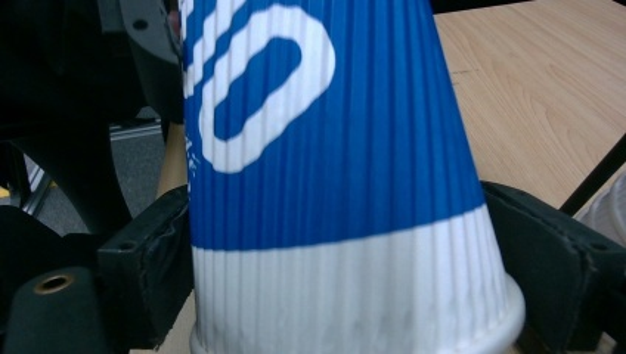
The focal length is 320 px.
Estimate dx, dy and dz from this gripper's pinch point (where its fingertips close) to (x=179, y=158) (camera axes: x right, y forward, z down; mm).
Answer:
(-128, 175, -23)

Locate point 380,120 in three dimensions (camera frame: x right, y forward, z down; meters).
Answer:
(0.012, 0.054, -0.010)

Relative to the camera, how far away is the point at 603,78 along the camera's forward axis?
330 millimetres

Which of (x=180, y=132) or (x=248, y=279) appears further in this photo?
(x=180, y=132)

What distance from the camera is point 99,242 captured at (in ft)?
1.009

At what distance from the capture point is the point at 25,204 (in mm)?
1023

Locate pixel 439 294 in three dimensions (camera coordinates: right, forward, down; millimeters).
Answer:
(22, 55, 20)

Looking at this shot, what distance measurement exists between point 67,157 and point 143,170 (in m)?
0.868

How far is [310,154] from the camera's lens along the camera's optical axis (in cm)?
5.5

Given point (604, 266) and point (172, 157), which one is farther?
point (172, 157)

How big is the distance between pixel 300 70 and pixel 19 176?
1.347 metres

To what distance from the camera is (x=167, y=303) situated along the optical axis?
7.1 centimetres

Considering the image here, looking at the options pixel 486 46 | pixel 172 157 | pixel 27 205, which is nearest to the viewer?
pixel 172 157

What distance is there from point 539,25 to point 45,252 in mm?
584

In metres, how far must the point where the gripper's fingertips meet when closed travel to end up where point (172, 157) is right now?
0.225

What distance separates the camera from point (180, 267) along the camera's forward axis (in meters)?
0.075

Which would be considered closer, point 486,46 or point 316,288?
point 316,288

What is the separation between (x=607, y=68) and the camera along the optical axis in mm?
341

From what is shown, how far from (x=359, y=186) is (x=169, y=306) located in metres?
0.051

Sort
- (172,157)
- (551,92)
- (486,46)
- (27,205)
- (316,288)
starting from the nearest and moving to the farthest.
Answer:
(316,288) → (172,157) → (551,92) → (486,46) → (27,205)

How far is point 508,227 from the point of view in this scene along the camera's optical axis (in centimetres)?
7.6

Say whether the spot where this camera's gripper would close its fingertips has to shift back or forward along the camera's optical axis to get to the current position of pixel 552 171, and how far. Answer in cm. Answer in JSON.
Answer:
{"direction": "forward", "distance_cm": 14.0}

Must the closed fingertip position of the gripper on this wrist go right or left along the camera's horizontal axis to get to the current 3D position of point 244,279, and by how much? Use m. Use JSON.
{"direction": "left", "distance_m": 0.021}

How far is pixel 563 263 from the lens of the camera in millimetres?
62

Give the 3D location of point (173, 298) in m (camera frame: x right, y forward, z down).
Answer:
(-0.032, 0.073, 0.028)

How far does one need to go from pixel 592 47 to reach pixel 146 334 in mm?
507

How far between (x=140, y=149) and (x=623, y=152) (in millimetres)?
1374
